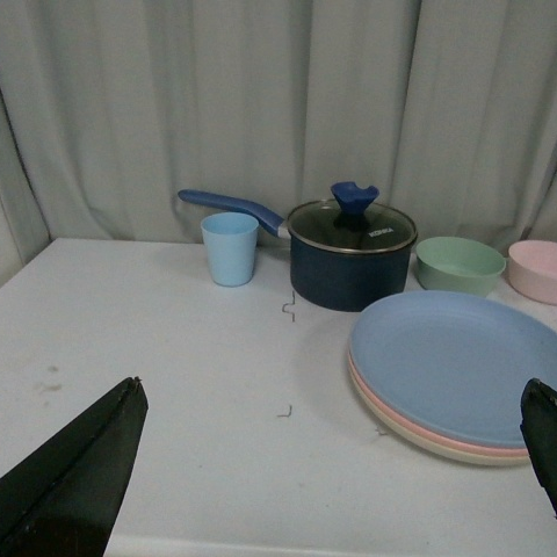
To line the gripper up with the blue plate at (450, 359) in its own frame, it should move 171 millimetres right and 242 millimetres down.
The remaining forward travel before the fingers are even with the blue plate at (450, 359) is 306 millimetres.
